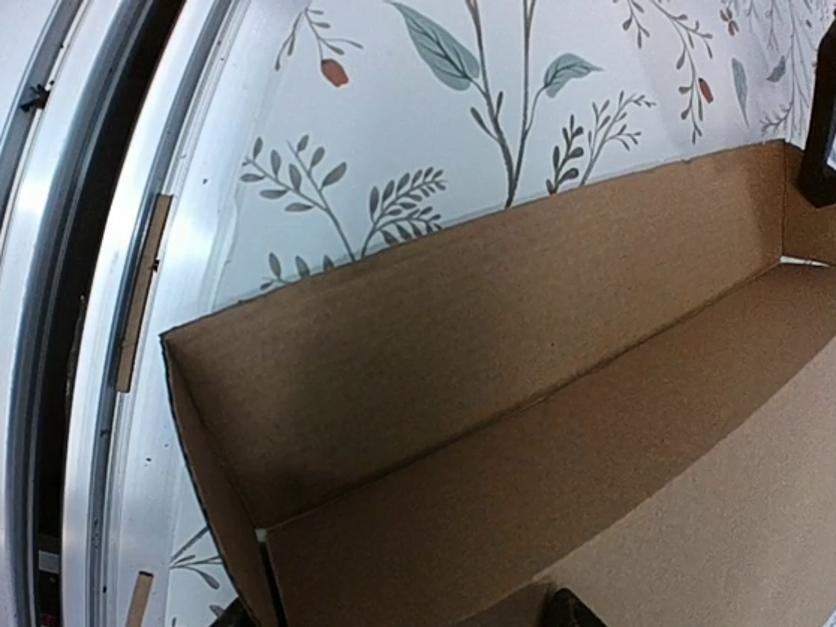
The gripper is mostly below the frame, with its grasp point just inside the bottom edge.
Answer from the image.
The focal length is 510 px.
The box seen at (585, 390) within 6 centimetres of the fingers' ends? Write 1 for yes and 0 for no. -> 0
